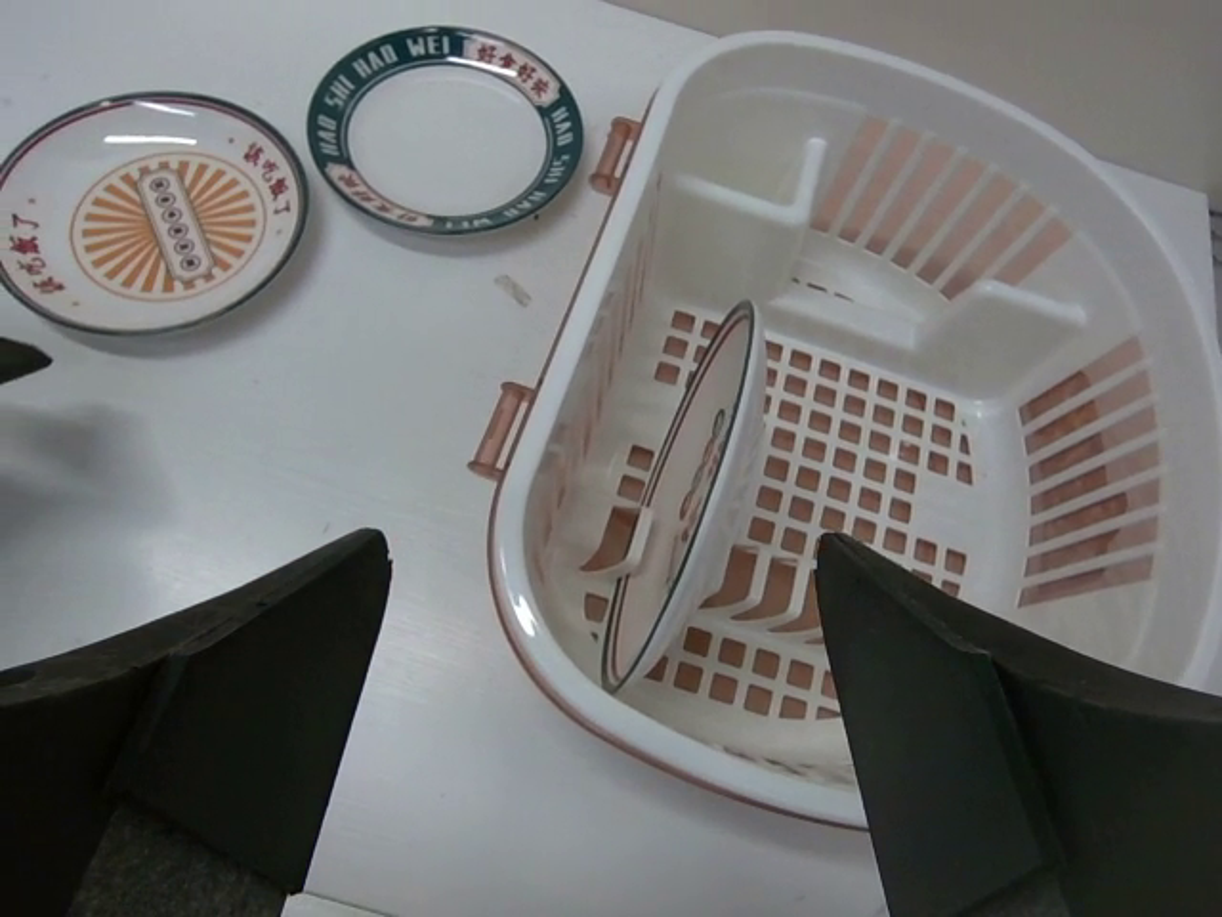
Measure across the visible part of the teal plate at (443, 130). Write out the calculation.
Physical size: about 19.8 cm
Edges: (308, 131), (581, 131)
Apparent size = 581 - 308 = 273 px
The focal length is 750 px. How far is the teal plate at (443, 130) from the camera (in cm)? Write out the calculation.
Depth = focal length * physical size / apparent size = 750 * 19.8 / 273 = 54.4 cm
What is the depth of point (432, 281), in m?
0.524
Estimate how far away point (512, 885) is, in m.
0.397
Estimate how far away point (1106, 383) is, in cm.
43.9
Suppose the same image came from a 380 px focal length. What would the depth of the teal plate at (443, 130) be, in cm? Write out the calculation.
Depth = focal length * physical size / apparent size = 380 * 19.8 / 273 = 27.6 cm
